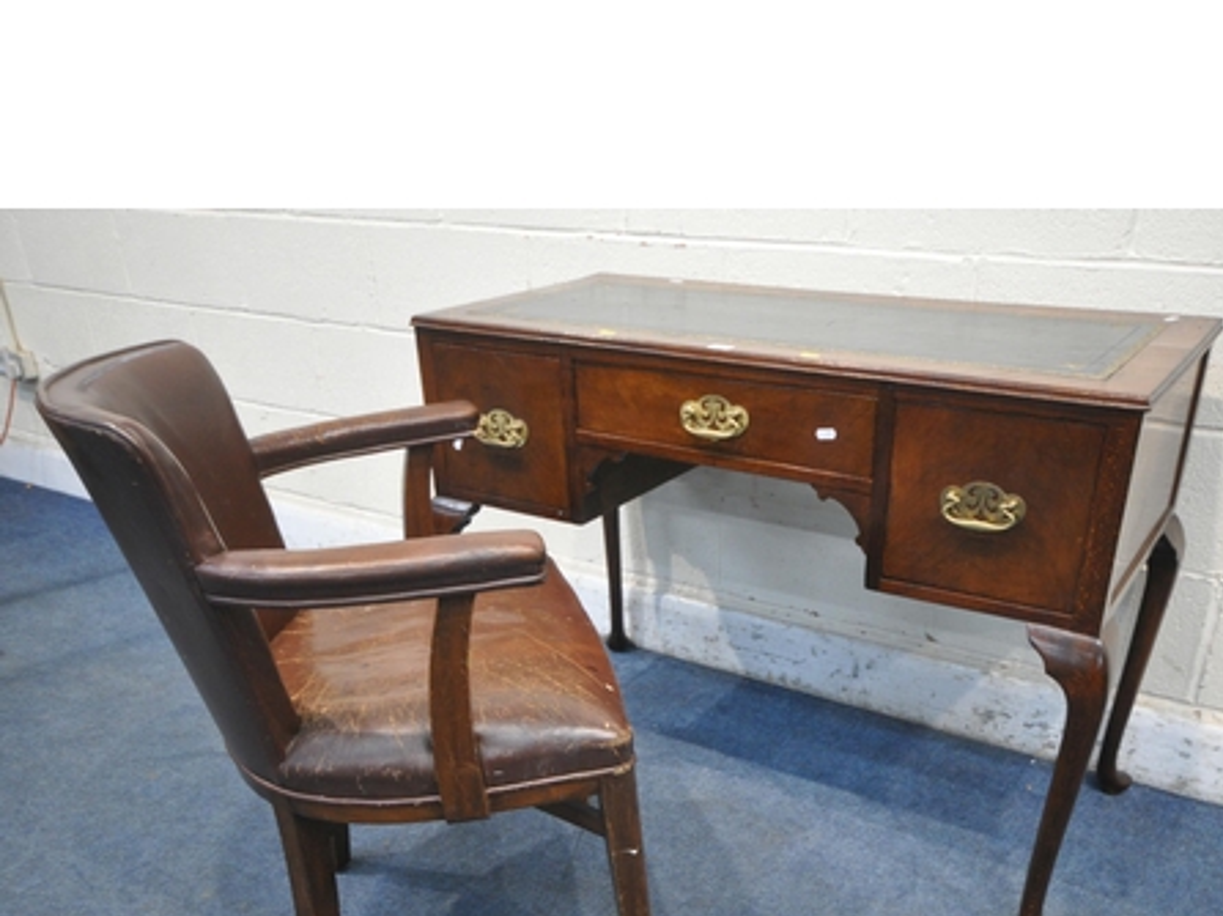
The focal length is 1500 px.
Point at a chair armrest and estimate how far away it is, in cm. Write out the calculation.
Location: (374, 571)
Endpoints: (201, 582), (547, 558)
Span in the image = √((547 - 201)² + (582 - 558)²) = 347 px
Physical span ≈ 35.7 cm
Depth = focal length · physical span / span in the image = 1500 · 35.7 / 347 = 154.3 cm
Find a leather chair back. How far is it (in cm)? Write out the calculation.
Location: (182, 519)
Endpoints: (116, 355), (275, 766)
Span in the image = √((275 - 116)² + (766 - 355)²) = 441 px
Physical span ≈ 47.6 cm
Depth = focal length · physical span / span in the image = 1500 · 47.6 / 441 = 161.9 cm
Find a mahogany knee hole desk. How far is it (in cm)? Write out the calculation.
Location: (867, 434)
Endpoints: (418, 335), (1180, 538)
Span in the image = √((1180 - 418)² + (538 - 335)²) = 789 px
Physical span ≈ 97.5 cm
Depth = focal length · physical span / span in the image = 1500 · 97.5 / 789 = 185.4 cm
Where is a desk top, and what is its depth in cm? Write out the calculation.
Location: (854, 335)
Endpoints: (415, 319), (1205, 346)
Span in the image = √((1205 - 415)² + (346 - 319)²) = 790 px
Physical span ≈ 102.3 cm
Depth = focal length · physical span / span in the image = 1500 · 102.3 / 790 = 194.2 cm
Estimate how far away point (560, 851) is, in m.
2.231
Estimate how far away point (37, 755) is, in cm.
250.3
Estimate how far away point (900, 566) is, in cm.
186.7
